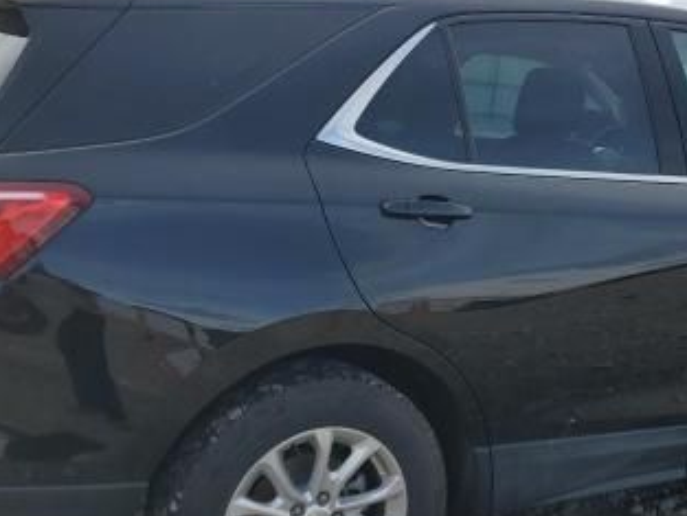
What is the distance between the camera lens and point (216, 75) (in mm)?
2711

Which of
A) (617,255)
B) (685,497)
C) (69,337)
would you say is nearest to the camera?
(69,337)

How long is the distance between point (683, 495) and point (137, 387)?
2.22 m

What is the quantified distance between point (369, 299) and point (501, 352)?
1.40 ft

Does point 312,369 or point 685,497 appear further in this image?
point 685,497

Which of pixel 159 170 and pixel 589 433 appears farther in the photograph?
pixel 589 433

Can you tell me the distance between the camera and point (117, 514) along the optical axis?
256 centimetres

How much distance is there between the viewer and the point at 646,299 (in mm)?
3078

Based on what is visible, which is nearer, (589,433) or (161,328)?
(161,328)

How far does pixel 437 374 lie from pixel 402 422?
0.16 m

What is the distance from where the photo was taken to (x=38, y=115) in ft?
8.38

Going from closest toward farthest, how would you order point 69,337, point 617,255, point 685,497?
point 69,337 → point 617,255 → point 685,497

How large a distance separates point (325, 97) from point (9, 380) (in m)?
0.98

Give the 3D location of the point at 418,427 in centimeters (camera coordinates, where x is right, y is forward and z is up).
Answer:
(18, 277, -42)

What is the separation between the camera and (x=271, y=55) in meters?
2.76

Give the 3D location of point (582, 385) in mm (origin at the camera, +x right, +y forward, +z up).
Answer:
(655, 3038, -348)

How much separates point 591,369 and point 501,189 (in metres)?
0.57

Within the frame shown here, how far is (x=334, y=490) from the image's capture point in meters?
2.70

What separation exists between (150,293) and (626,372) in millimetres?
1374

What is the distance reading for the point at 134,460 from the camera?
2532 millimetres

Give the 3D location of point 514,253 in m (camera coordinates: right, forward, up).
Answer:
(0.44, 2.88, 0.01)

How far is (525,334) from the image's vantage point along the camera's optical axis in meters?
2.91

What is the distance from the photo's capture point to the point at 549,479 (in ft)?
10.0
